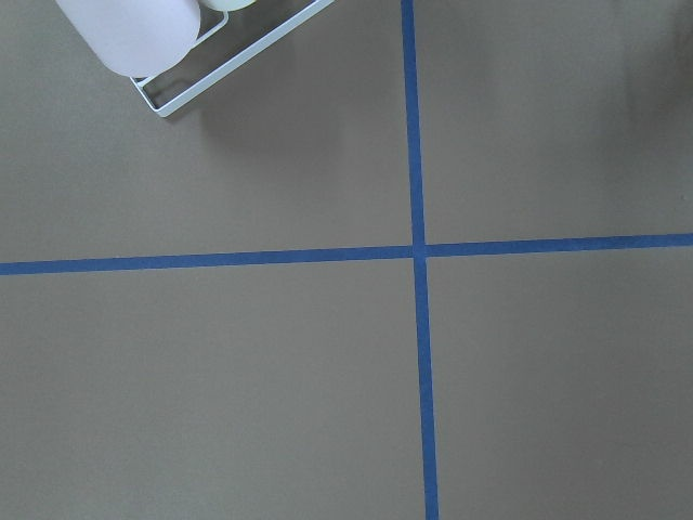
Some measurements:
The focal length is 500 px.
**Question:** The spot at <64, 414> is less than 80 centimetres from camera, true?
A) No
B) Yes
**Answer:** B

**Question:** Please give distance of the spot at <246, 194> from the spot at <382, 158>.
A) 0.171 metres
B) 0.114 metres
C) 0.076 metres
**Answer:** B

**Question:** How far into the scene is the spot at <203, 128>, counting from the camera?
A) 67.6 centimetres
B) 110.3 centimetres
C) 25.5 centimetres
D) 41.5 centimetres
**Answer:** D

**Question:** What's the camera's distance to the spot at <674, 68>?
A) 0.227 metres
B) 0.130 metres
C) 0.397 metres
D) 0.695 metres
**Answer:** C

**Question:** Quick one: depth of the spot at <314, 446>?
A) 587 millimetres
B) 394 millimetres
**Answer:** B

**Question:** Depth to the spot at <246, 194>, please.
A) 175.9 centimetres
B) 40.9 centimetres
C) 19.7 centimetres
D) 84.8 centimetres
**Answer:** B

